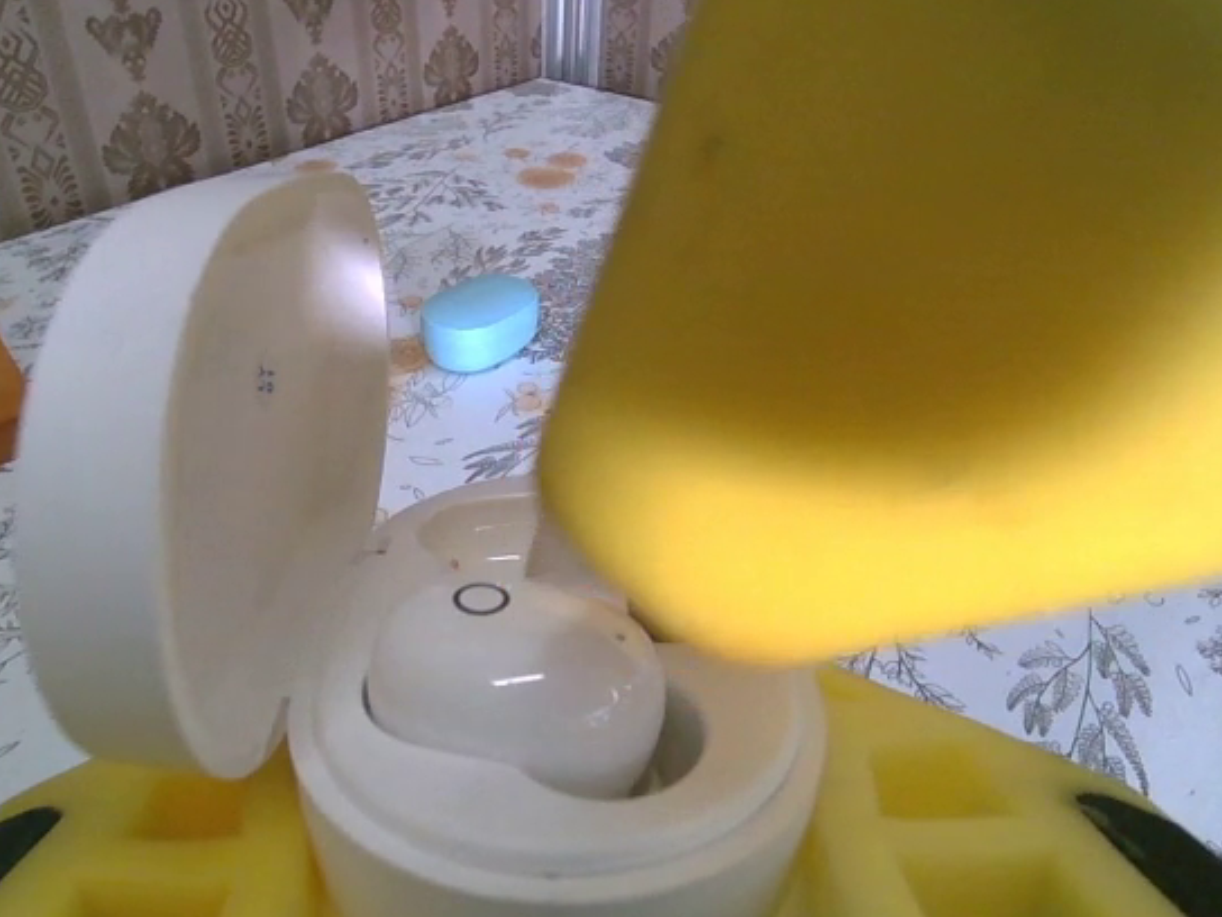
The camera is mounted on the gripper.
[request] Give me the range from the camera to the charging case.
[reply] 5.6 cm
[request] What is the depth value of the seated earbud @ (x=529, y=675)?
[reply] 5.9 cm
[request] How long is the seated earbud @ (x=529, y=675), as best you can tell?
[reply] 2.1 cm
